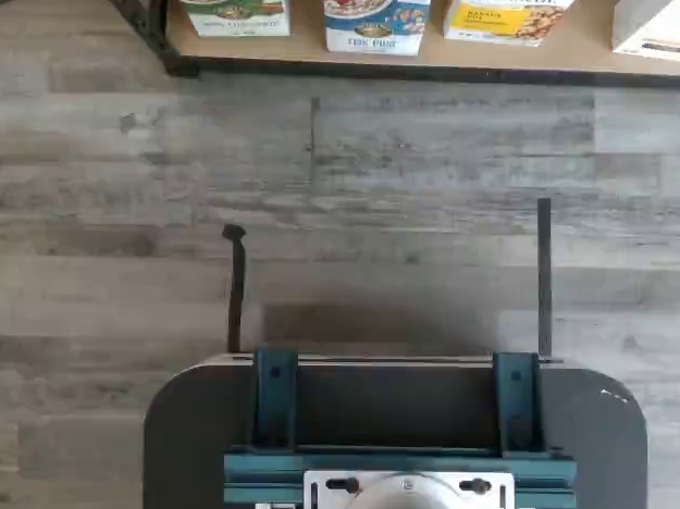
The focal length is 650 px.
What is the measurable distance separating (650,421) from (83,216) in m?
0.904

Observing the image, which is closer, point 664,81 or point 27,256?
point 664,81

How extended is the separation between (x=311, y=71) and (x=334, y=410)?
21.02 inches

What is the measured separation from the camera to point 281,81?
1.002 metres

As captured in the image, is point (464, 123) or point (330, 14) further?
point (464, 123)

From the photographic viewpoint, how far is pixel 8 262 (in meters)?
1.008

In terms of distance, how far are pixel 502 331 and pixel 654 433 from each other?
0.270 m

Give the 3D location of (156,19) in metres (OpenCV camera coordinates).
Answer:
(-0.243, -0.311, 0.882)

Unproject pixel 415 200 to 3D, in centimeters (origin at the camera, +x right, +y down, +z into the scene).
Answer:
(11.3, -8.1, 98.8)

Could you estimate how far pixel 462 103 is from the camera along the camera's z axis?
0.990 metres

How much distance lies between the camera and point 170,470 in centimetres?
64.3

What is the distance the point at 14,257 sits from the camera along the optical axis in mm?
1008

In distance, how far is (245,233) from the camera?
99.7 cm

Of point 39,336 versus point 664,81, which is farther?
point 39,336

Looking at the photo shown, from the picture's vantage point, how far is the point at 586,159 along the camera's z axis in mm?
981

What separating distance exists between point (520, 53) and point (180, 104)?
503 millimetres

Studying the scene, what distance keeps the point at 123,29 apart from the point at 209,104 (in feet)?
0.569

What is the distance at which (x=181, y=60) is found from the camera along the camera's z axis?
93.8 centimetres

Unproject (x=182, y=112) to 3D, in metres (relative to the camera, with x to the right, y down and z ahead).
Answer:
(-0.239, -0.215, 1.007)

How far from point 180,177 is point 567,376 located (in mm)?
637

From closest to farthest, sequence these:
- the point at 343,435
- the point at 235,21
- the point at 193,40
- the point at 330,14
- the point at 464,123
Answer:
1. the point at 343,435
2. the point at 330,14
3. the point at 235,21
4. the point at 193,40
5. the point at 464,123

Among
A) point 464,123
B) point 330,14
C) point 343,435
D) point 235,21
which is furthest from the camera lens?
point 464,123

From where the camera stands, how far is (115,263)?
3.293 feet
